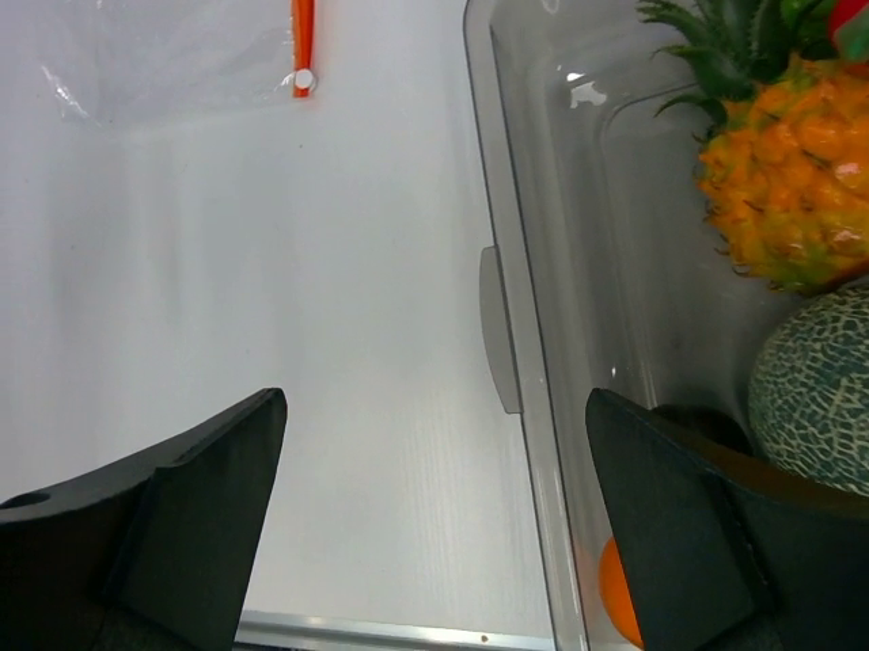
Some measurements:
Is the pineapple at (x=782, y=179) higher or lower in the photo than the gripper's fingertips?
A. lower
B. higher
B
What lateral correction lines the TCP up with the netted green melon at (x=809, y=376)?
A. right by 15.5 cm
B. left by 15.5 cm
A
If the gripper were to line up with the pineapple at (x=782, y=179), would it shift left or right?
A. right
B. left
A
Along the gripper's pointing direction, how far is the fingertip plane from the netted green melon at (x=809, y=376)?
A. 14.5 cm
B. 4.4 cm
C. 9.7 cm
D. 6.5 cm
B
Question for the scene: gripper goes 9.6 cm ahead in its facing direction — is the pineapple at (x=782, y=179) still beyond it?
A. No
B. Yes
B
